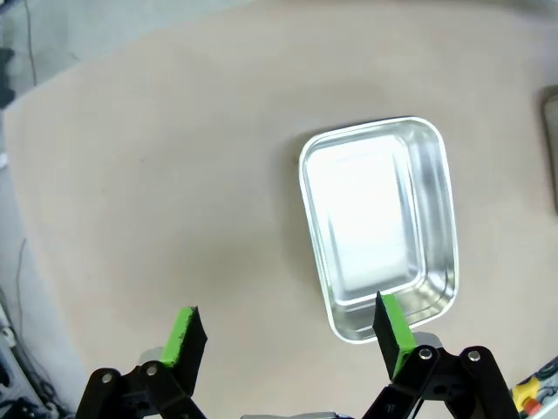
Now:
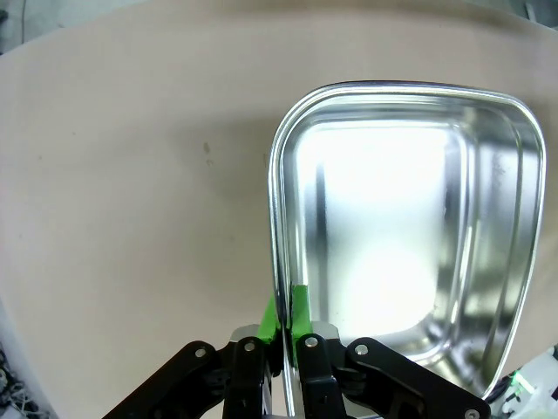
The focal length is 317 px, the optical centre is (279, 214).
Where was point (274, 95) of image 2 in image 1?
[354, 101]
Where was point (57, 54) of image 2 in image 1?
[106, 78]
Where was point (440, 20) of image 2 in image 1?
[484, 11]
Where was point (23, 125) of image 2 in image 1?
[78, 158]
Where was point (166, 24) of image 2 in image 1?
[228, 35]
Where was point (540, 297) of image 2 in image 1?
out of view
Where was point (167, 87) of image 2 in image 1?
[243, 102]
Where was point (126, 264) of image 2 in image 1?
[220, 291]
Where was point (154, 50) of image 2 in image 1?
[221, 64]
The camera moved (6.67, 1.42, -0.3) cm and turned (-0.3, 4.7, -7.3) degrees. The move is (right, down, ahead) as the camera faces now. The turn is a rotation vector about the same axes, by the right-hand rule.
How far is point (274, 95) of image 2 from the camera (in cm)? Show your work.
Same point in image 1: (354, 101)
Lens distortion: too large to triangulate
Estimated depth ~ 29.4 cm
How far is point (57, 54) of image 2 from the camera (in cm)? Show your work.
Same point in image 1: (106, 78)
Lens distortion: too large to triangulate
Estimated depth ~ 25.5 cm
